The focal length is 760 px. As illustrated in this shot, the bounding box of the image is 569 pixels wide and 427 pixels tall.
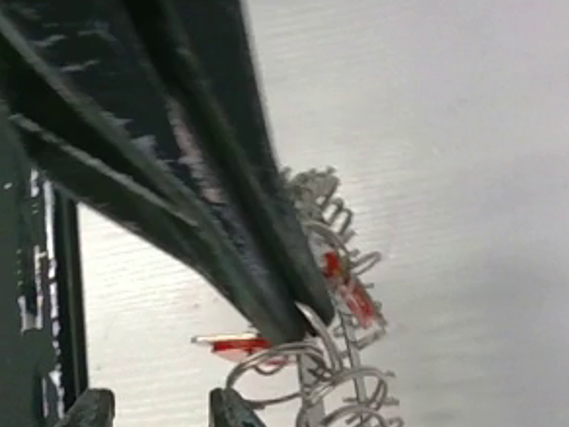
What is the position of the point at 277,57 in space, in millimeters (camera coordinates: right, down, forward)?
(-5, -76, 390)

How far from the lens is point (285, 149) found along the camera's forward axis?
37.6 centimetres

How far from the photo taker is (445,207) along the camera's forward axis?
35.6 cm

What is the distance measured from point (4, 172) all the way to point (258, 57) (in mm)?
145

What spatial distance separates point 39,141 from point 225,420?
0.083m

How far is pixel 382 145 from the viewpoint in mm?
369

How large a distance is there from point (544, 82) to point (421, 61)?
5.4 cm

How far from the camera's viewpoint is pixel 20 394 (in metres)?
0.363

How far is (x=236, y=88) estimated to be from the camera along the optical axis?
0.465 feet

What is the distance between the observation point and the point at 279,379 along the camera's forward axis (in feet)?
1.139

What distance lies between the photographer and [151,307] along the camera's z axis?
14.43 inches

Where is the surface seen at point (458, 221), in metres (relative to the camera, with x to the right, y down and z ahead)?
(0.076, 0.004, 0.353)

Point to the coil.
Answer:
(351,383)

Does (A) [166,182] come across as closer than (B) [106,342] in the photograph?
Yes

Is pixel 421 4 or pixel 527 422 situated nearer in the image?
pixel 527 422

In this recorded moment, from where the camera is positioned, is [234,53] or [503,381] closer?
[234,53]

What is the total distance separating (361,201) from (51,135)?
8.67 inches

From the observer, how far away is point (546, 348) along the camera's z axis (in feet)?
1.092
